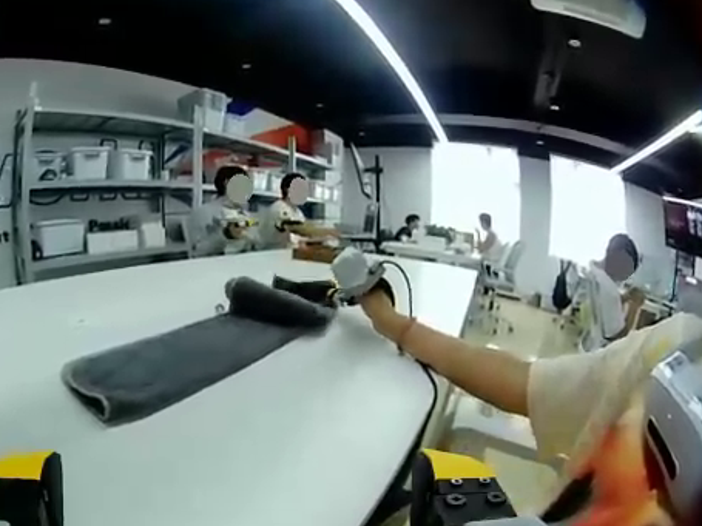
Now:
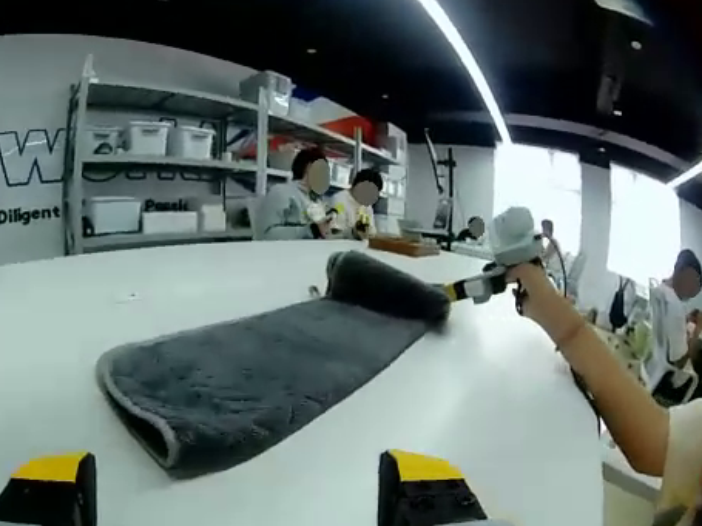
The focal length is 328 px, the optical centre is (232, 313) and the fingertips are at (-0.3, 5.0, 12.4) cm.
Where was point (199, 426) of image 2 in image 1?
[122, 397]
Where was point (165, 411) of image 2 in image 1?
[105, 391]
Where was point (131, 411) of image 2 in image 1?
[85, 393]
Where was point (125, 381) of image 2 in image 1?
[81, 379]
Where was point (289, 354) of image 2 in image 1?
[186, 357]
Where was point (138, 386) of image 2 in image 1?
[89, 380]
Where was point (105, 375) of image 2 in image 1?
[68, 377]
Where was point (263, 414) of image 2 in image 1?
[160, 391]
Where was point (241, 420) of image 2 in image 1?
[147, 394]
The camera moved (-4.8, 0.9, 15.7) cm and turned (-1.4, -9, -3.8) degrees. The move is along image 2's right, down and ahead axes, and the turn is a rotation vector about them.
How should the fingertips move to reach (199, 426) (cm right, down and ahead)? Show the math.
Match in image 1: (122, 397)
Lens distortion: small
Without the rotation = (122, 397) rotated by (1.4, 9, 3.8) degrees = (173, 380)
Shift in y = 380 - 426 = -46 px
Pixels from centre = 380 - 313 = 67 px
Depth = (focal length * move down - pixels from centre * move ahead) / shift = (328 * 0.9 - 67 * 15.7) / (-46) = (295.2 - 1051.9) / (-46) = -756.7 / (-46) = 16.4 cm
Right of the camera: about -1.7 cm
Down from the camera: about 5.9 cm
Offset = (right, down, depth) - fingertips = (-1.7, 5.9, 16.4) - (-0.3, 5.0, 12.4) = (-1.4, 0.9, 4.0) cm
Between the fingers? no
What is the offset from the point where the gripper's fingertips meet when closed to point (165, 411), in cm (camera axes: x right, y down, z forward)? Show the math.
Match in image 1: (105, 391)
Lens distortion: too large to triangulate
Depth by eye: about 18.9 cm
Right of the camera: about -4.0 cm
Down from the camera: about 5.9 cm
Offset = (right, down, depth) - fingertips = (-4.0, 5.9, 18.9) - (-0.3, 5.0, 12.4) = (-3.7, 0.9, 6.5) cm
Between the fingers? no
